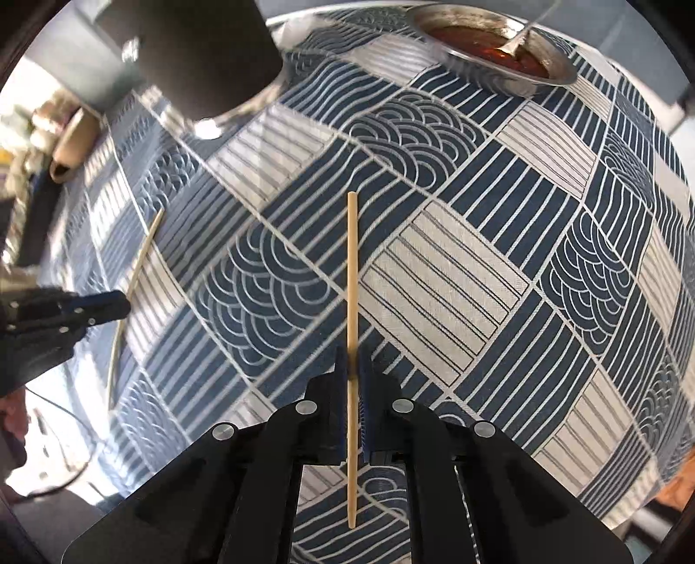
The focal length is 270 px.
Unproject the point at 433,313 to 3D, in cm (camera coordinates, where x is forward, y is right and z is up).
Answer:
(13.0, 4.4, -1.2)

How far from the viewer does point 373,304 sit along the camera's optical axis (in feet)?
0.444

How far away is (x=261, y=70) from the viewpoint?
5.87 inches

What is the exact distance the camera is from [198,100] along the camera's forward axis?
0.146m

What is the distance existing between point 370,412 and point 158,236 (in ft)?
0.649

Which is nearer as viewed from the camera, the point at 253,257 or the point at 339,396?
the point at 339,396

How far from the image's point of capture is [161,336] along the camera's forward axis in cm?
15.5

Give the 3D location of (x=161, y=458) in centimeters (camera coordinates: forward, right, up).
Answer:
(14.1, -14.7, -13.4)

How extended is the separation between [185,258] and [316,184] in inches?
4.04

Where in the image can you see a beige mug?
(72, 147)

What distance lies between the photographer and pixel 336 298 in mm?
139

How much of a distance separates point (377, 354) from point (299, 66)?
249 millimetres

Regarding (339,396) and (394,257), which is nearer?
(339,396)

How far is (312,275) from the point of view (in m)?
0.143

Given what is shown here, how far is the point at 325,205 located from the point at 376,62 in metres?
0.151

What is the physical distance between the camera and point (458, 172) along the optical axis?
5.49 inches

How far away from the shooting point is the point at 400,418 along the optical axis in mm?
74

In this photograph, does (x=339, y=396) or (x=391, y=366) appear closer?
(x=339, y=396)
